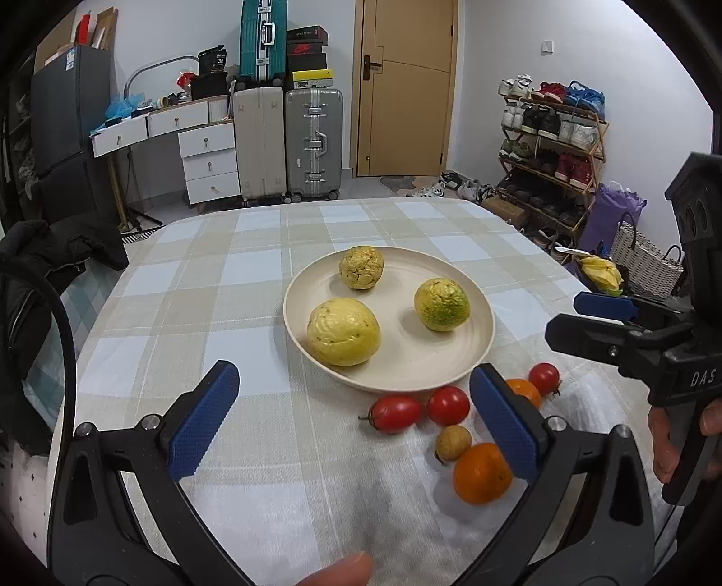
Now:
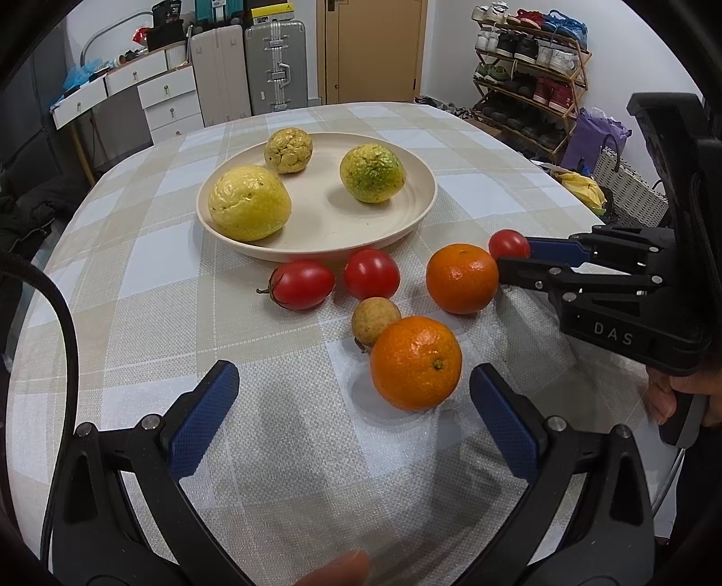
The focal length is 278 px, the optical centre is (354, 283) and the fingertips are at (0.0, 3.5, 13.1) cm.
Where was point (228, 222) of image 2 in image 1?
[333, 353]
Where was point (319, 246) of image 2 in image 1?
[402, 376]
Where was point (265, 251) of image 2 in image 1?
[366, 384]
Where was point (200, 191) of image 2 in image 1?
[284, 301]
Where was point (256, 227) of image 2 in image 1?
[354, 358]
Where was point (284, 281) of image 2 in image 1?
[384, 414]
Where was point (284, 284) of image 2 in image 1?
[383, 416]
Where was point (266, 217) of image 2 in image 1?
[365, 351]
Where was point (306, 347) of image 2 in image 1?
[398, 462]
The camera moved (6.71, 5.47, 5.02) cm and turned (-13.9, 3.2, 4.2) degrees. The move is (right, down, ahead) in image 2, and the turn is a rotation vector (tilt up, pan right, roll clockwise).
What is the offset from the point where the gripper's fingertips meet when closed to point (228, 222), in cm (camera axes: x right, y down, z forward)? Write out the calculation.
In image 1: (333, 353)
Lens distortion: too large to triangulate
Depth by eye ≈ 20.3 cm
Right of the camera ≈ -10.1 cm
Down from the camera ≈ -4.9 cm
Offset = (right, down, depth) - fingertips = (-10.1, -4.9, 20.3) - (0.0, 3.5, 13.1) = (-10.1, -8.4, 7.2) cm
Between the fingers? no
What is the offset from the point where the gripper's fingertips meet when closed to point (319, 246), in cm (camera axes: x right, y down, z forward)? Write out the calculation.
In image 1: (402, 376)
Lens distortion: small
Corrected for the turn = (402, 376) rotated by (13.9, -3.2, -4.2) degrees = (388, 302)
Shift in x = 388 - 319 = 69 px
Pixels from centre = 388 - 354 = 34 px
Depth = (focal length * move right - pixels from centre * move ahead) / shift = (278 * 6.71 - 34 * 5.02) / 69 = (1865.38 - 170.68) / 69 = 1694.7 / 69 = 24.6 cm
Right of the camera = (x - centre x) * depth / focal length = (319 - 354) * 24.6 / 278 = -3.1 cm
Down from the camera = (y - centre y) * depth / focal length = (246 - 283) * 24.6 / 278 = -3.3 cm
Offset = (right, down, depth) - fingertips = (-3.1, -3.3, 24.6) - (0.0, 3.5, 13.1) = (-3.1, -6.8, 11.5) cm
Between the fingers? no
